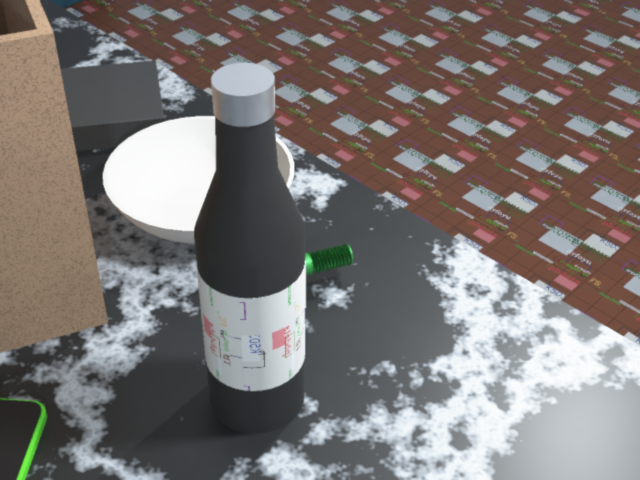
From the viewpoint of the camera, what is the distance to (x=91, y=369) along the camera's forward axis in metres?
0.616

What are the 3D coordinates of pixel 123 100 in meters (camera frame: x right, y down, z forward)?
(-0.168, -0.119, 0.811)

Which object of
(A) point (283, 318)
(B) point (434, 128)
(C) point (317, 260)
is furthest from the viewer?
(B) point (434, 128)

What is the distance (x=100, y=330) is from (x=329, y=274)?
166 mm

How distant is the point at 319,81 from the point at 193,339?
1.957 m

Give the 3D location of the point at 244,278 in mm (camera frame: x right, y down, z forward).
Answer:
(-39, 20, 494)

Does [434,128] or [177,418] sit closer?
[177,418]

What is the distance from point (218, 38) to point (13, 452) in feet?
7.398

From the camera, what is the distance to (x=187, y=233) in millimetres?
663

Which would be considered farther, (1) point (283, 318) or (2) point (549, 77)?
(2) point (549, 77)

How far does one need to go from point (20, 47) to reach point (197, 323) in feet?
0.750

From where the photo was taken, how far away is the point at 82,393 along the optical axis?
60.1 centimetres

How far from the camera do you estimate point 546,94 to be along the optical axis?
8.192 ft

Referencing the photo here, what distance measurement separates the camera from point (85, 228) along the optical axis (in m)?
0.591

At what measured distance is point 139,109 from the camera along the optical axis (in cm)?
80.1

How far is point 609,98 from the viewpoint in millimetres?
2487

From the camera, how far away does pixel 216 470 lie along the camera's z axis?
1.831 feet

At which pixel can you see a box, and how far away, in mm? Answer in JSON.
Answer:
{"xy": [111, 102], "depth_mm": 808}
